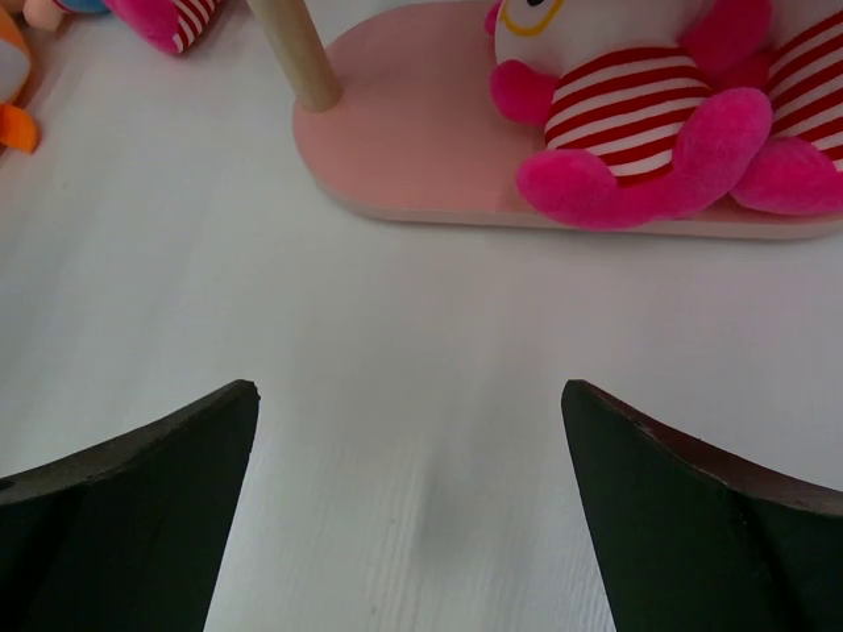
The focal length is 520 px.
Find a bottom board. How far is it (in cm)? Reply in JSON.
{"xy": [410, 146], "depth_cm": 33.7}
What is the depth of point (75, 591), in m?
0.071
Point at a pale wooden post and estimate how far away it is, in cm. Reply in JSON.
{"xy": [297, 54], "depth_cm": 31.4}
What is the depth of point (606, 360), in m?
0.294
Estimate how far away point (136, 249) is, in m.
0.378
